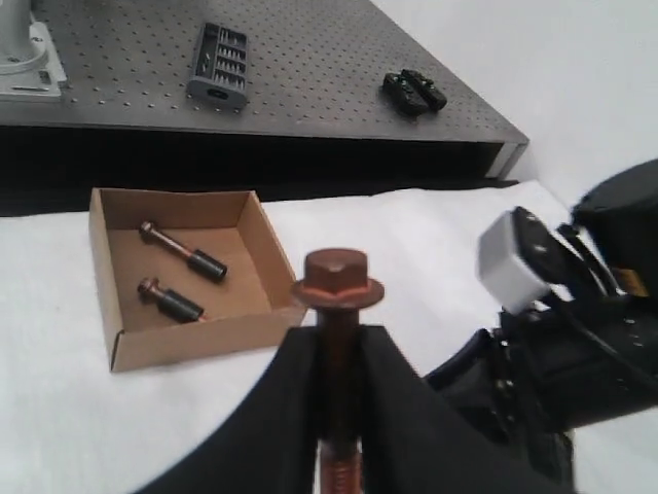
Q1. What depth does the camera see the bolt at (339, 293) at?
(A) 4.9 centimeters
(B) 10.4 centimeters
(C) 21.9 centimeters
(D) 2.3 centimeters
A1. B

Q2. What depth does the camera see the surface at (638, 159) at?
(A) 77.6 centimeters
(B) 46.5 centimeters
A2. A

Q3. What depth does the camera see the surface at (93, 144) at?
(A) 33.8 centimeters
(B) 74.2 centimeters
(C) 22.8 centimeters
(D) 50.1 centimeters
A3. D

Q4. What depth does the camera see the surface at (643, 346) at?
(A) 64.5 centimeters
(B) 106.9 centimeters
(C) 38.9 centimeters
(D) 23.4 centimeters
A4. D

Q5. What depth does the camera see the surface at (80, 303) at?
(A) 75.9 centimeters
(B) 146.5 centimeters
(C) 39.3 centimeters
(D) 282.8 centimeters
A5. C

